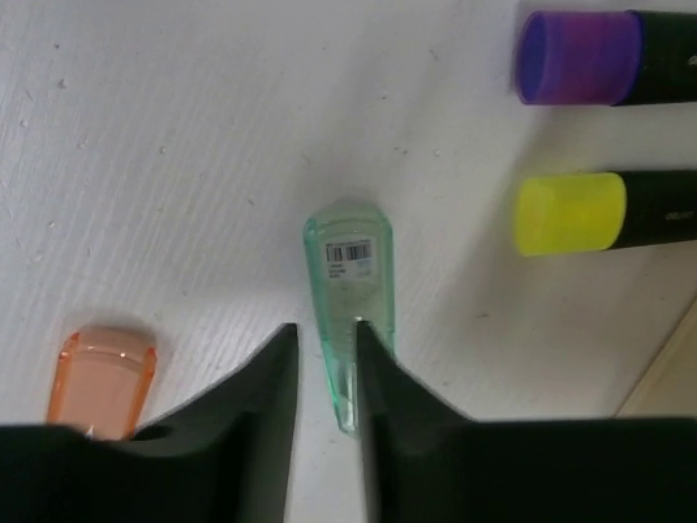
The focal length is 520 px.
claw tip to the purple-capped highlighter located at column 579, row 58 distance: 10.7 cm
